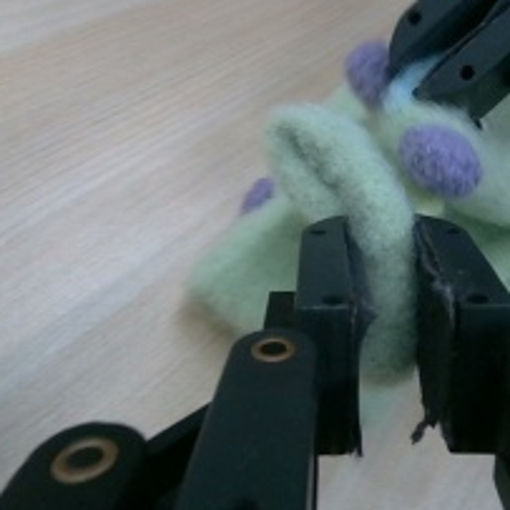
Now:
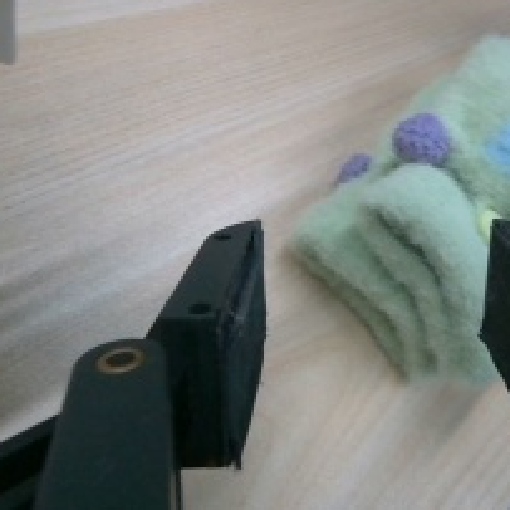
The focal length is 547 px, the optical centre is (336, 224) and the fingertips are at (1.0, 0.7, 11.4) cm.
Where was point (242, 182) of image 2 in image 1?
[131, 241]
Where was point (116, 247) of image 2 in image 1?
out of view
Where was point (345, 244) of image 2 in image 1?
[241, 293]
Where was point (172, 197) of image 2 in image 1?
[45, 278]
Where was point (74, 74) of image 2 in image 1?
out of view
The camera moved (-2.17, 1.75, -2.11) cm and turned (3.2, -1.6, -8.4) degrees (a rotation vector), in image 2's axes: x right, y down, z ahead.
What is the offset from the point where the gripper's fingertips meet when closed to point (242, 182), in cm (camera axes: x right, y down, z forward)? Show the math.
In image 1: (131, 241)
Lens distortion: small
Without the rotation = (131, 241) rotated by (-3.2, 1.6, 8.4) degrees = (145, 242)
Parallax in x = 145 − 242 = -97 px
Pixels from centre = 145 − 336 = -191 px
Depth = (focal length × move right − pixels from centre × move ahead) / parallax = (547 × (-2.17) − (-191) × (-2.11)) / (-97) = (-1186.99 − 403.01) / (-97) = -1590 / (-97) = 16.4 cm
Right of the camera = (x − centre x) × depth / focal length = (242 − 336) × 16.4 / 547 = -2.8 cm
Down from the camera = (y − centre y) × depth / focal length = (182 − 224) × 16.4 / 547 = -1.3 cm
Offset = (right, down, depth) − fingertips = (-2.8, -1.3, 16.4) − (1.0, 0.7, 11.4) = (-3.8, -2.0, 5.0) cm
Would closing now pinch that exact spot? no
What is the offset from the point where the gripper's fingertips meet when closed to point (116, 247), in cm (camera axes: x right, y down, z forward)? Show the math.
In image 1: out of view, so can't triangulate
Depth ≈ 13.7 cm
Right of the camera = (x − centre x) × depth / focal length = (116 − 336) × 13.7 / 547 = -5.5 cm
Down from the camera = (y − centre y) × depth / focal length = (247 − 224) × 13.7 / 547 = 0.6 cm
Offset = (right, down, depth) − fingertips = (-5.5, 0.6, 13.7) − (1.0, 0.7, 11.4) = (-6.5, -0.1, 2.3) cm
Would closing now pinch that exact spot? no
